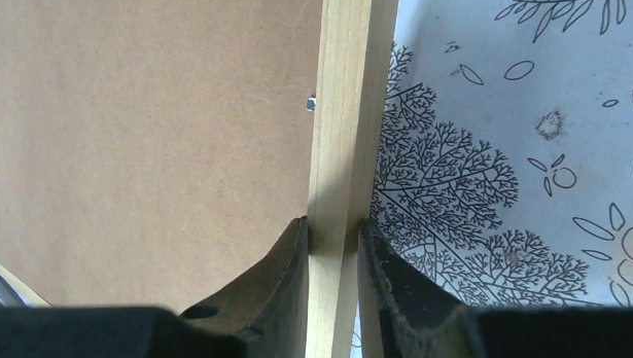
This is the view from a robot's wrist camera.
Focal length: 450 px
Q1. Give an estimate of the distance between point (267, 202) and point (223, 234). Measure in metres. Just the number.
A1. 0.035

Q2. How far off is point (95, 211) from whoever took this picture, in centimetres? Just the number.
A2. 26.0

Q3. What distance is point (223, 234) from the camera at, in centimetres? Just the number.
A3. 19.3

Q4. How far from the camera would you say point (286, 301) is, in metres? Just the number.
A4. 0.080

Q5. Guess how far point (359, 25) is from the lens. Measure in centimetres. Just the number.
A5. 12.4

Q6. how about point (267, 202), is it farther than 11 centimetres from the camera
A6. Yes.

